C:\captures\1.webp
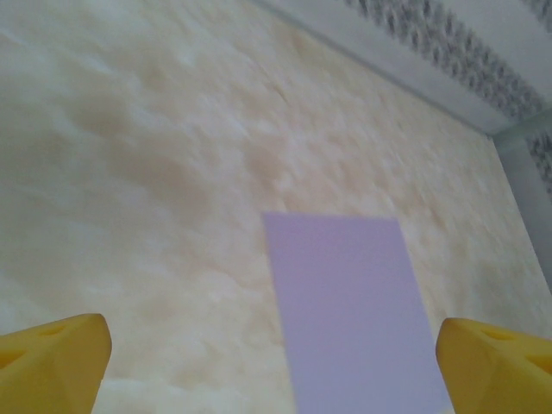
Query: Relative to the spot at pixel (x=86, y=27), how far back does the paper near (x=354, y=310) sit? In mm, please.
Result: It's 59 millimeters farther away.
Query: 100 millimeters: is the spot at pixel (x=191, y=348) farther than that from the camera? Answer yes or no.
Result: Yes.
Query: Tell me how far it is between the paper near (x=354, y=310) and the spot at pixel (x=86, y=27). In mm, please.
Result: Best guess: 312 millimeters.
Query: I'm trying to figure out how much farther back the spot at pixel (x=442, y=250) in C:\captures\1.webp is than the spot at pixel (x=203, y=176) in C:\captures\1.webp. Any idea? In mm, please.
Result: by 172 millimeters
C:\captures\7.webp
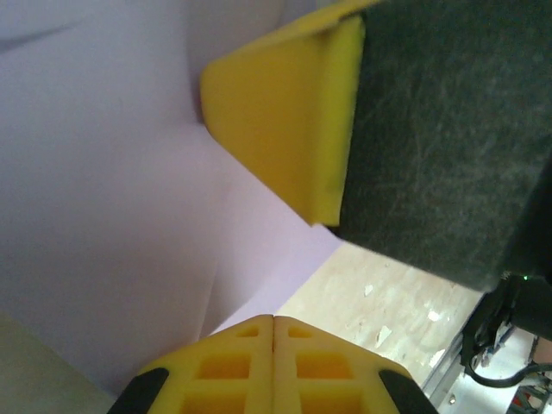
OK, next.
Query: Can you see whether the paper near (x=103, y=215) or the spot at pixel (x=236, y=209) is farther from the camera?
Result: The spot at pixel (x=236, y=209) is more distant.
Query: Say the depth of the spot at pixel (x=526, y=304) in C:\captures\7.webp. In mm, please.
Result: Depth: 328 millimeters.
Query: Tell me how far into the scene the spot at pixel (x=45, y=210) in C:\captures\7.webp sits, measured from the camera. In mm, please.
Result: Roughly 63 millimeters.
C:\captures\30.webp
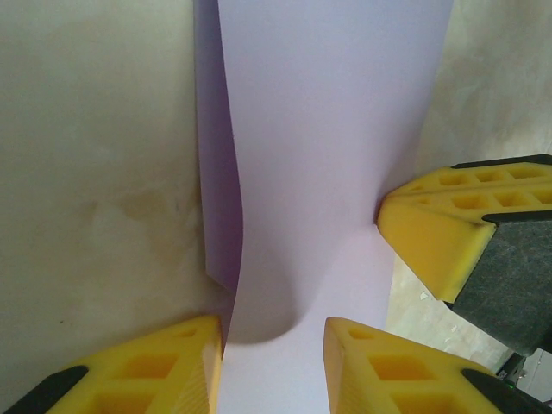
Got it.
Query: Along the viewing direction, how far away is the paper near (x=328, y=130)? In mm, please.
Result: Estimated at 106 millimeters.
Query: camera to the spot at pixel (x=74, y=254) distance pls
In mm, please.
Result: About 69 millimeters from the camera.
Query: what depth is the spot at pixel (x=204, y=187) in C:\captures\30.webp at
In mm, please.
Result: Roughly 84 millimeters from the viewpoint.
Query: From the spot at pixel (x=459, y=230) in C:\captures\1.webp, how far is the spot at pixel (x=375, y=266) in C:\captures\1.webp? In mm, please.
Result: Estimated: 217 millimeters.
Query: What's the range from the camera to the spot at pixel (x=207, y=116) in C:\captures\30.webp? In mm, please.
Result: 79 millimeters or so.
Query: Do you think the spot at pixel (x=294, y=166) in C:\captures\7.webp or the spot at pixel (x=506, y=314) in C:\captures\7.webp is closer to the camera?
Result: That's the spot at pixel (x=294, y=166) in C:\captures\7.webp.
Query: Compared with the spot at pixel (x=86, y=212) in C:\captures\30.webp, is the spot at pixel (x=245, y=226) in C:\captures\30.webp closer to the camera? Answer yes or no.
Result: No.
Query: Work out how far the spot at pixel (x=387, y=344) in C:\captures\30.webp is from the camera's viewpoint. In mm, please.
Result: Maybe 74 millimeters.
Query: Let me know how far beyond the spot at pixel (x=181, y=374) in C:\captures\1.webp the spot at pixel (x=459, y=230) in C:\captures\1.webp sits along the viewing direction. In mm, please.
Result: Roughly 280 millimeters farther from the camera.
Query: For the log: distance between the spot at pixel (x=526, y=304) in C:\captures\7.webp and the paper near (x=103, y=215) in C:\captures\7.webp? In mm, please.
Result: I get 395 millimeters.
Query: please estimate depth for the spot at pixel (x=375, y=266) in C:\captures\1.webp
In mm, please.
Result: I'd say 341 millimeters.
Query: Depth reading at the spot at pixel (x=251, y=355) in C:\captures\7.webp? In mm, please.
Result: Somewhere near 70 millimeters.
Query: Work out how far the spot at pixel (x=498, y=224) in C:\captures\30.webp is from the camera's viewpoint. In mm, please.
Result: It's about 100 millimeters away.
